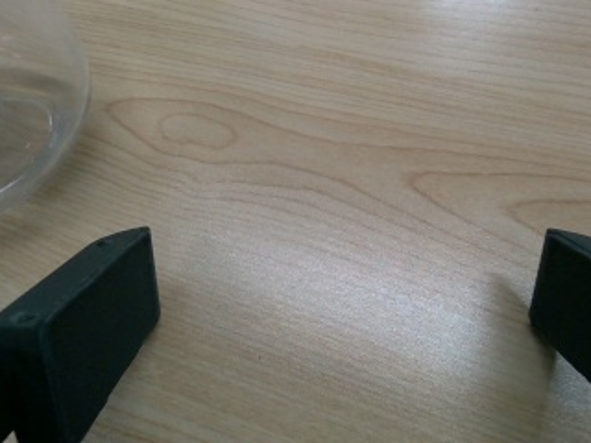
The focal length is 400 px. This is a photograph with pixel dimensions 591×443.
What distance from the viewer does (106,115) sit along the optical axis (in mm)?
129

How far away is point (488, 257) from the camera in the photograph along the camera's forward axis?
0.10 metres

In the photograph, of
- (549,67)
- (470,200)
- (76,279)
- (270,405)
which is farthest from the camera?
(549,67)

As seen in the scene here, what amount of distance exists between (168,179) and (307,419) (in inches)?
2.91

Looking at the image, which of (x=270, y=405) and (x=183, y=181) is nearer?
(x=270, y=405)

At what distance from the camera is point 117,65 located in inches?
5.51

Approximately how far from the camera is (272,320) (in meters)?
0.10

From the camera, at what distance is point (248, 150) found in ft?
0.40

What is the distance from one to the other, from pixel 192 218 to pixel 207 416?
0.163 feet

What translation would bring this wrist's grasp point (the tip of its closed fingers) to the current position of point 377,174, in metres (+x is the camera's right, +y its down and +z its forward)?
(0.011, -0.020, 0.003)

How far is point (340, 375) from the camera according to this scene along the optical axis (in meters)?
0.09

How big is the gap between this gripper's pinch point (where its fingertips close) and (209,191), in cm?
4.0

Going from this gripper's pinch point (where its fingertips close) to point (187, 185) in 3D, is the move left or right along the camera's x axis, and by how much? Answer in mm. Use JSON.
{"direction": "left", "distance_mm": 43}

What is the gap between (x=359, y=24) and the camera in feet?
0.48

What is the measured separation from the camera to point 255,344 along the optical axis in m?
0.10

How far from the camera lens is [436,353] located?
0.09 metres

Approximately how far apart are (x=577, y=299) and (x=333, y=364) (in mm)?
51

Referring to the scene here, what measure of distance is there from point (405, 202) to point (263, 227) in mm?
40

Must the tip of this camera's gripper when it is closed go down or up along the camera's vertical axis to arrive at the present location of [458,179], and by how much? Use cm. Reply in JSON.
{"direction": "up", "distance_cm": 1.8}

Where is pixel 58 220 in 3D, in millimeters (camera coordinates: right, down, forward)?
(-65, 0, 112)

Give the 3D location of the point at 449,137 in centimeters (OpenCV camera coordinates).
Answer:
(4.7, -2.6, 12.1)

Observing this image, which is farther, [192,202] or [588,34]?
[588,34]

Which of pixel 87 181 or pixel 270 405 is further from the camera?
pixel 87 181

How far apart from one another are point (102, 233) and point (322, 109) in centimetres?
7.4

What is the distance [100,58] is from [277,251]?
9.8 cm

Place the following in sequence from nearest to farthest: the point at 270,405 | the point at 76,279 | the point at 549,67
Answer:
the point at 76,279 → the point at 270,405 → the point at 549,67

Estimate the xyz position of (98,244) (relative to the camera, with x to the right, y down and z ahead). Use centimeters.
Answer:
(-3.8, 0.4, 7.8)
